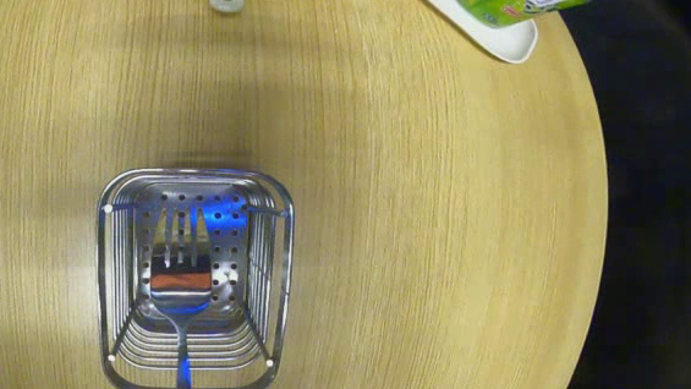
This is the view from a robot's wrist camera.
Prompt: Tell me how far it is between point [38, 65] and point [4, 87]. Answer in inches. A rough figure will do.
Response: It comes to 1 in.

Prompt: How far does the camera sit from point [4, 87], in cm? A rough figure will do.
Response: 19 cm, roughly.

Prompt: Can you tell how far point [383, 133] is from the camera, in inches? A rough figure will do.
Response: Depth: 11 in.

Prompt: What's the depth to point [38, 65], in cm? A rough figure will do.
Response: About 20 cm from the camera.

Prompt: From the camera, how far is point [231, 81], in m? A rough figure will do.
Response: It's about 0.24 m away.

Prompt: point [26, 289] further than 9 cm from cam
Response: yep

